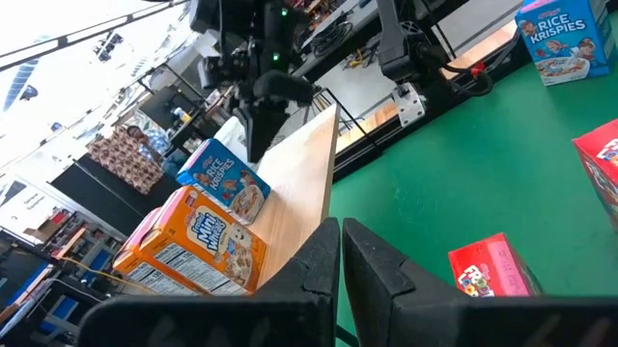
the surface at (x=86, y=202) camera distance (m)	4.4
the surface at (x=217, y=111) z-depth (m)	4.1
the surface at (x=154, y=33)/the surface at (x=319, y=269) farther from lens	surface at (x=154, y=33)
